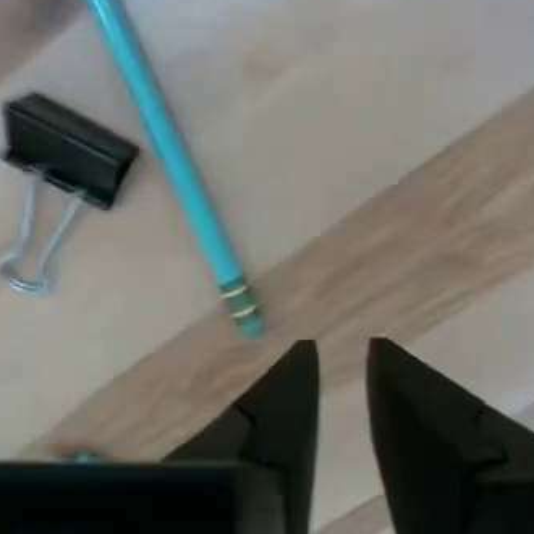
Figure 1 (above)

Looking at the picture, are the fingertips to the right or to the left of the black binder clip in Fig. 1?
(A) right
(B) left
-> A
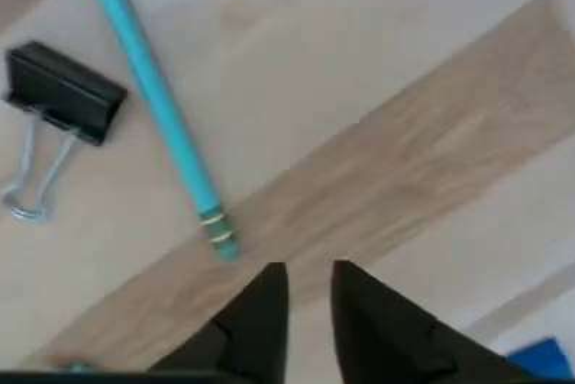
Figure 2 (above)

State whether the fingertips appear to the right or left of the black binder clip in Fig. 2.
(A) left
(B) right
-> B
